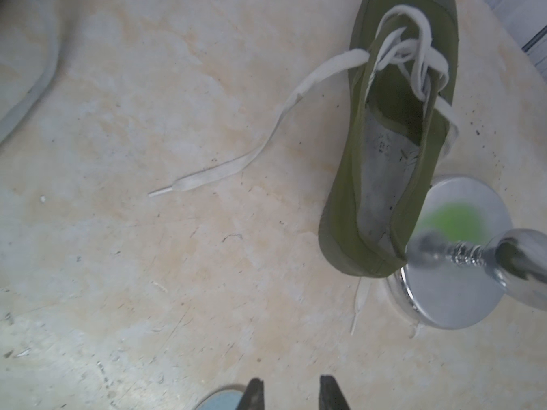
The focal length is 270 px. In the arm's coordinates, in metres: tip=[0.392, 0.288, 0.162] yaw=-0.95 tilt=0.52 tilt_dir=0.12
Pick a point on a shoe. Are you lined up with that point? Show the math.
Shoe: pixel (399, 62)
Going straight down, the gripper lands at: (250, 285)
Gap right in the image: about 0.092 m
Gap up in the image: about 0.153 m
Image right, in the arm's axes = (cos(yaw), sin(yaw)) = (cos(-0.95), sin(-0.95)) = (0.582, -0.813)
Image up, in the arm's axes = (-sin(yaw), cos(yaw)) = (0.813, 0.582)
Move = gap right * image right + gap up * image up = 0.092 * (0.582, -0.813) + 0.153 * (0.813, 0.582) = (0.178, 0.014) m
Goal = tip + move = (0.392, 0.288) + (0.178, 0.014) = (0.570, 0.302) m
Distance to move = sqrt(0.178^2 + 0.014^2) = 0.179 m
Lined up (within 0.02 m)? 0.179 >= 0.02, so no
